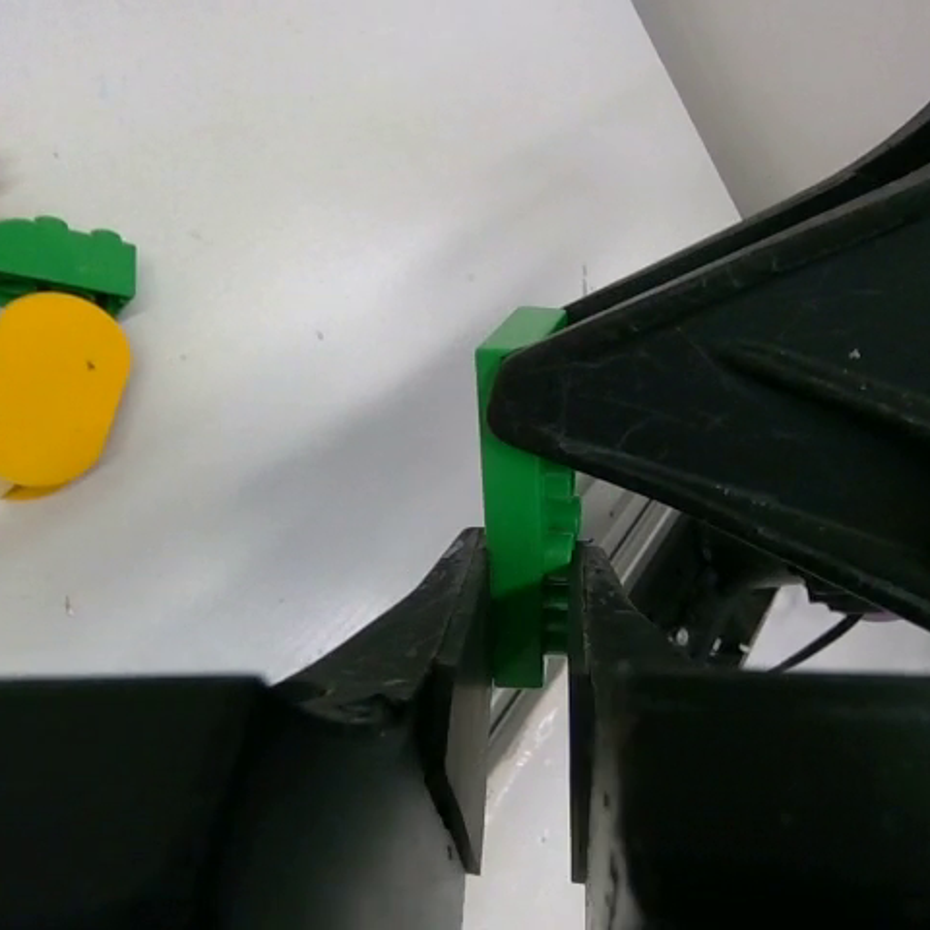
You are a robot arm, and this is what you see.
Input: From the camera's viewpoint, would 'go right of the yellow rounded brick @ [41, 402]' be a good hint for finding the green lego @ [527, 489]?
Output: yes
Input: The gripper is over the yellow rounded brick @ [41, 402] and must go to the green lego @ [527, 489]. Which way across the image should it move, right or left?
Output: right
